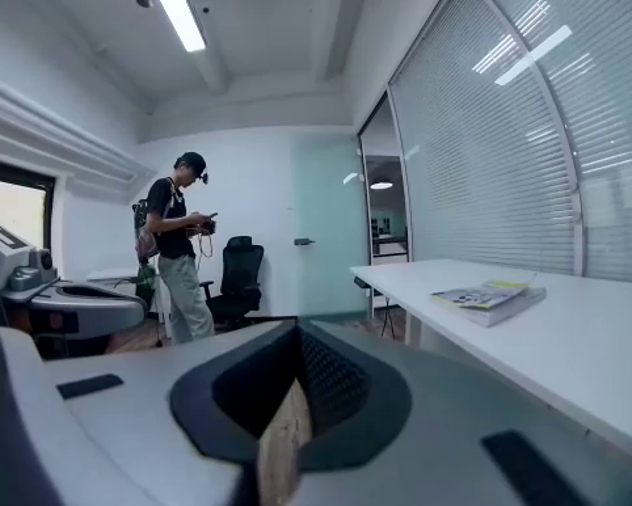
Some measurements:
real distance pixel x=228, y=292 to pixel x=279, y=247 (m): 0.72
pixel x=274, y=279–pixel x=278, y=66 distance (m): 2.63
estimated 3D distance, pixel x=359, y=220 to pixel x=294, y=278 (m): 0.97
